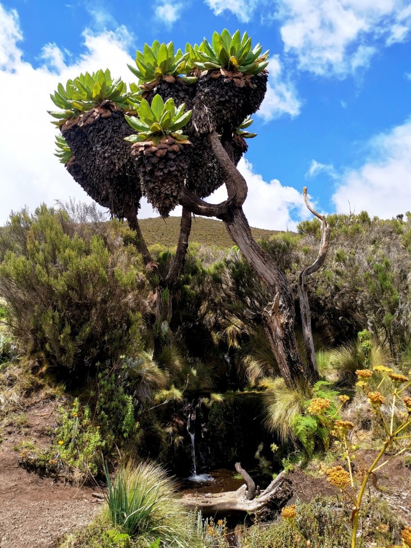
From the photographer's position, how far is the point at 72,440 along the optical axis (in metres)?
5.03

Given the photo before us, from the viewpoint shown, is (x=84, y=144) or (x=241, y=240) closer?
(x=241, y=240)

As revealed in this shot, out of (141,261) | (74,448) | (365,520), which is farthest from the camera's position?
(141,261)

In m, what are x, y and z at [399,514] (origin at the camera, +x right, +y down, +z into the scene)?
(2.02, 2.50, 3.77)

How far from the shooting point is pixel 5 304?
6.77 m

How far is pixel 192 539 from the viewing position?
3799mm

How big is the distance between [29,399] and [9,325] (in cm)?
124

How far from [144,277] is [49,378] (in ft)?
9.30

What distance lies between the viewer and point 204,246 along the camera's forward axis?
498 inches

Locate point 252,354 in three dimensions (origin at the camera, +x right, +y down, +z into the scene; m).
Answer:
(1.09, 1.90, 8.50)

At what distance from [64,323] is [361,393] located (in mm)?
4904

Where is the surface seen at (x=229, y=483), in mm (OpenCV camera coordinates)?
(396, 3497, 6055)

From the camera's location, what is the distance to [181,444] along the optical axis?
22.2 feet

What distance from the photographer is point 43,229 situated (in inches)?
262

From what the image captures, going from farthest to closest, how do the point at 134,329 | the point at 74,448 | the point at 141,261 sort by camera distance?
the point at 141,261 > the point at 134,329 > the point at 74,448

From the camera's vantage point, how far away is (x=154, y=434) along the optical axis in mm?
6262

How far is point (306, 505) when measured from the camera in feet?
13.7

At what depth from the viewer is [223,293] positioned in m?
9.91

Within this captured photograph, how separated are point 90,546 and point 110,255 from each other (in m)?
4.64

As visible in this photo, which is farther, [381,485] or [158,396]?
[158,396]

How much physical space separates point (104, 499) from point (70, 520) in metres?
0.41

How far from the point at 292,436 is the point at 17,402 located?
4176 mm

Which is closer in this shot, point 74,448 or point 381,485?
point 381,485
